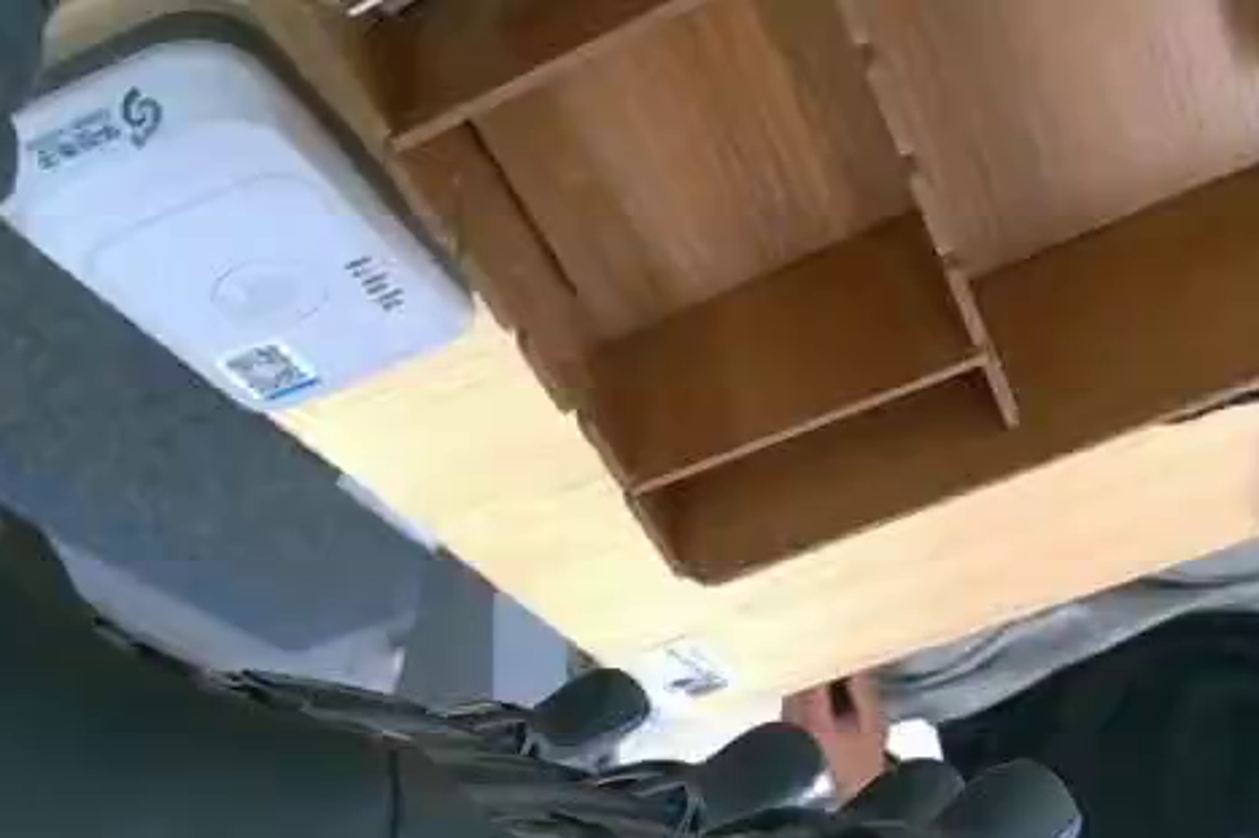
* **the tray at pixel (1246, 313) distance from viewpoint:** 27.8 centimetres.
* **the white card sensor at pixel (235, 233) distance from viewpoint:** 31.1 centimetres.
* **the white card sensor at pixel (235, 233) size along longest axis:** 12.2 centimetres.
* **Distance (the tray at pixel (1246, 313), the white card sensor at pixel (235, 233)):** 26.1 centimetres.
